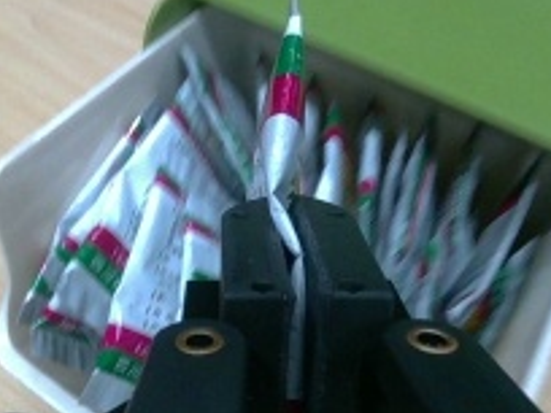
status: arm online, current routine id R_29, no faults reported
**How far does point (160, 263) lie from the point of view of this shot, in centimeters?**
Point (160, 263) sits about 16.7 centimeters away.

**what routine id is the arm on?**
R_29

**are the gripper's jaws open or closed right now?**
they're closed, pinching a thin packet between them.

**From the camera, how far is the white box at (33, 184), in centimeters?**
16.0 centimeters, roughly.

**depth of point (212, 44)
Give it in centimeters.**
I'd say 20.7 centimeters.

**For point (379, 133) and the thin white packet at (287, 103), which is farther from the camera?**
Point (379, 133) is more distant.

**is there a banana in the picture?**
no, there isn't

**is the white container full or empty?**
pretty full

